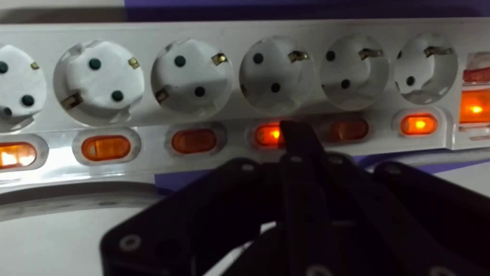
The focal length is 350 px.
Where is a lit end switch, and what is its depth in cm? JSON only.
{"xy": [476, 107], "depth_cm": 20.2}
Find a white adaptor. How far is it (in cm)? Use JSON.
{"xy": [235, 120], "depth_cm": 17.6}
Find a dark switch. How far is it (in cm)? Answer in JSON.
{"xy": [193, 141], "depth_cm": 17.3}
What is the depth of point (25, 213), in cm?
18.7
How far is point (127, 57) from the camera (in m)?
0.173
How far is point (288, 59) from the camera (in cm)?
19.0
